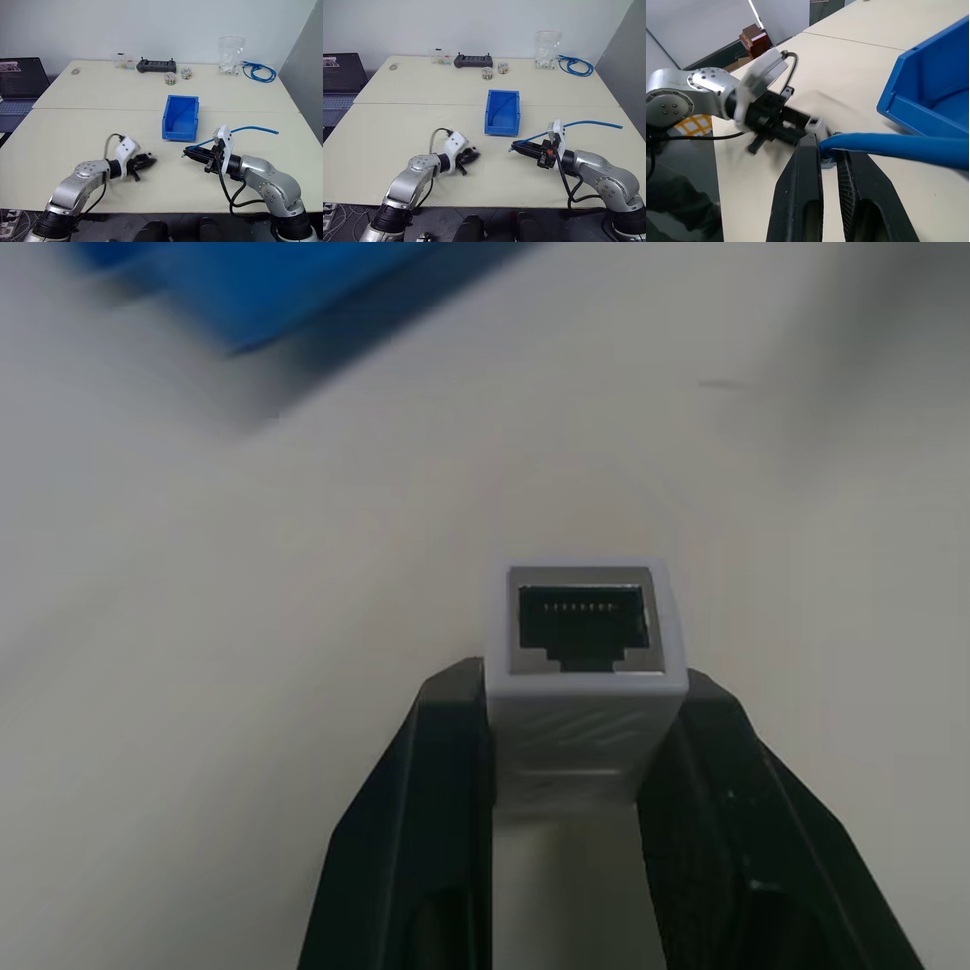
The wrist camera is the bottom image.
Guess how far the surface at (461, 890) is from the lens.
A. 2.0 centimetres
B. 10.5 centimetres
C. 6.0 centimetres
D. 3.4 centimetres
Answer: C. 6.0 centimetres
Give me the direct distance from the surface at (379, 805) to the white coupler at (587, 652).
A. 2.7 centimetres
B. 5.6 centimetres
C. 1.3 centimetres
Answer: A. 2.7 centimetres
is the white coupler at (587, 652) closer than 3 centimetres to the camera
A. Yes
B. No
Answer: B. No
